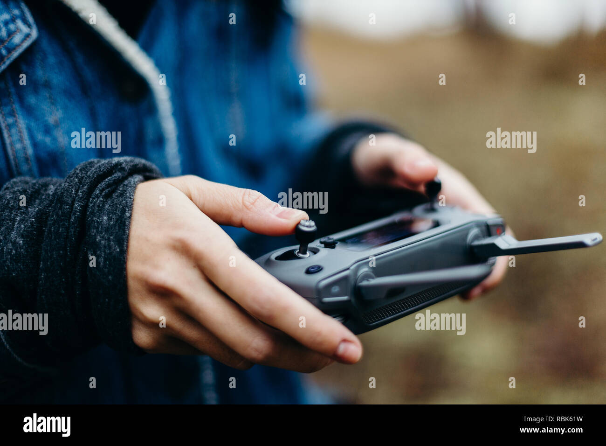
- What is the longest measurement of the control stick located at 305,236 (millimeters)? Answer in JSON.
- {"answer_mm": 18}
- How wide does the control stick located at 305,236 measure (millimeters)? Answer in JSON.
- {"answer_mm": 10}
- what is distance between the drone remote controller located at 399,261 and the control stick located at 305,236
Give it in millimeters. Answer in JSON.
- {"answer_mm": 50}
